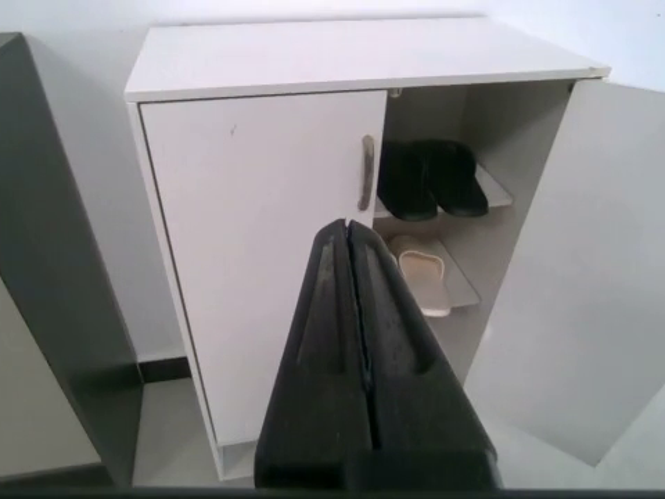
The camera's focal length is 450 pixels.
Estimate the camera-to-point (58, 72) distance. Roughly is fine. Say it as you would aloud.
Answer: twenty-seven inches
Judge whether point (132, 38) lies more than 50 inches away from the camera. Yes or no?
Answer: no
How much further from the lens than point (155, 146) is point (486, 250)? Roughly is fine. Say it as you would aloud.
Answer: fourteen inches
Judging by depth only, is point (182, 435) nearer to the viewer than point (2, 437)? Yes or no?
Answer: no
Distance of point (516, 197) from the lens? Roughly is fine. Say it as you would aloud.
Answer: twenty-eight inches
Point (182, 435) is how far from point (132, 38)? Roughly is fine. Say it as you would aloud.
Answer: thirty-two inches
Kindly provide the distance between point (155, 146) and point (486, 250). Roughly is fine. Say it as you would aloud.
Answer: twenty-three inches
